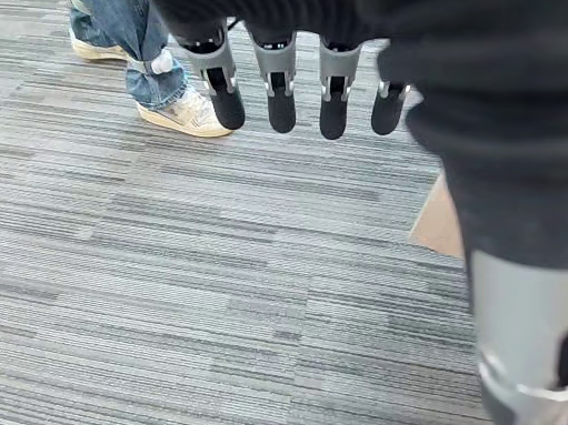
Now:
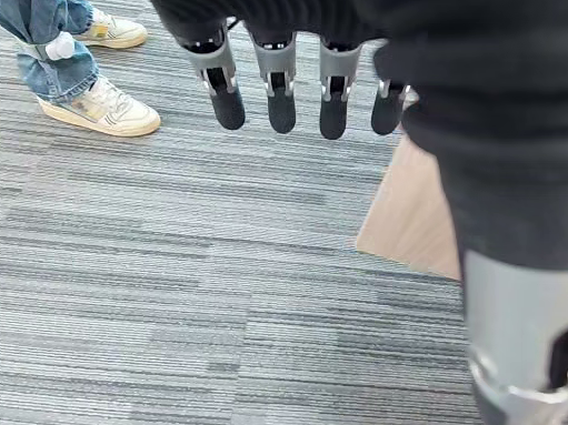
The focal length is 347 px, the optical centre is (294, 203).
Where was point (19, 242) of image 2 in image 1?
[123, 222]
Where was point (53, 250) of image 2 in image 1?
[150, 229]
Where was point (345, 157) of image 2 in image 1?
[399, 158]
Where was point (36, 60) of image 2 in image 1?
[142, 74]
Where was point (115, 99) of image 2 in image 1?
[199, 105]
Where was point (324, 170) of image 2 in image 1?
[378, 169]
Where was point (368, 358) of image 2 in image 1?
[417, 341]
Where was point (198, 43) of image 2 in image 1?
on the gripper
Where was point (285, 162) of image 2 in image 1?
[342, 162]
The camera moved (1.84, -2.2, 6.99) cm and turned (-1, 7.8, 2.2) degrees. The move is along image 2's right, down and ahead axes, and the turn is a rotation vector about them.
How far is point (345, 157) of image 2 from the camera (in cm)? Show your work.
In image 1: (399, 158)
Lens distortion: small
Corrected for the turn = (399, 158) rotated by (1, -7.8, -2.2) degrees = (348, 150)
Disparity in y = 150 - 157 = -7 px, too small to triangulate
Depth ≈ 71.1 cm
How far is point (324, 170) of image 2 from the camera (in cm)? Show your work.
In image 1: (378, 169)
Lens distortion: small
Corrected for the turn = (378, 169) rotated by (1, -7.8, -2.2) degrees = (328, 161)
Disparity in y = 161 - 170 = -9 px, too small to triangulate
Depth ≈ 68.6 cm
